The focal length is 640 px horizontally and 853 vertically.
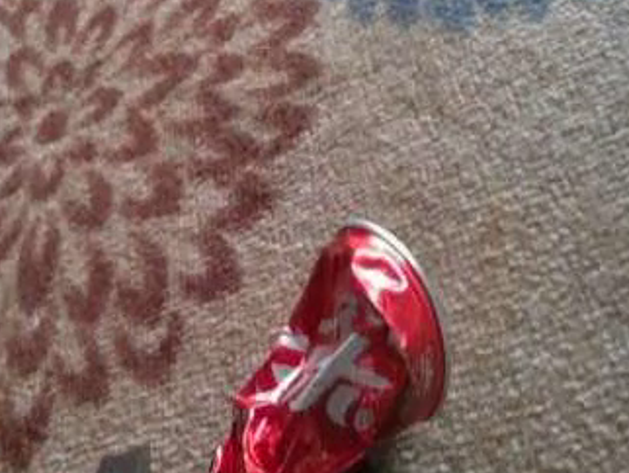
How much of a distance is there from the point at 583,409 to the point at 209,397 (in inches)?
4.96

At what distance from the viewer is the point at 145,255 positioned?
283 millimetres

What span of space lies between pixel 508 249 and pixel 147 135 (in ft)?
0.584

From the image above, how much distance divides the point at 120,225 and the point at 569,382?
0.194m

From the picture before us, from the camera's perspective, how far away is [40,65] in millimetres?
374

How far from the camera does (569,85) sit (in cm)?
27.0

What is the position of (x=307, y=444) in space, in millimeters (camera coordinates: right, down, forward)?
(-3, 47, 190)

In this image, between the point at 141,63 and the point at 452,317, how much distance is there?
0.678 ft

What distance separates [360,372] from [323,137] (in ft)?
0.391

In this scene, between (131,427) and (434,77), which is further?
(434,77)

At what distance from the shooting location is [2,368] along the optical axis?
10.73 inches

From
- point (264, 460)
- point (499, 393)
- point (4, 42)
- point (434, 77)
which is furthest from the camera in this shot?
point (4, 42)

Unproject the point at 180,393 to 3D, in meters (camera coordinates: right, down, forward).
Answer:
(-0.054, 0.047, 0.245)

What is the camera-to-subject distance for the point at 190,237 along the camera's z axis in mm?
281

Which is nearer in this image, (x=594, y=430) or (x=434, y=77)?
(x=594, y=430)

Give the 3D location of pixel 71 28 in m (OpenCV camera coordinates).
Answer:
(-0.154, -0.100, 0.385)

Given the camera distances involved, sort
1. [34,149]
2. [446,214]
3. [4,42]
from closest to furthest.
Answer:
[446,214]
[34,149]
[4,42]

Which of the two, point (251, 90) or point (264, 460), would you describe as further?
point (251, 90)

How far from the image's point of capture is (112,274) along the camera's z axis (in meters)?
0.282

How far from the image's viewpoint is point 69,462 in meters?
0.242

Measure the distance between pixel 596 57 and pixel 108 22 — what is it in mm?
260

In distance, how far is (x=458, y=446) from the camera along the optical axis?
21.3cm

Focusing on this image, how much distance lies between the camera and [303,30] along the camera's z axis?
325mm
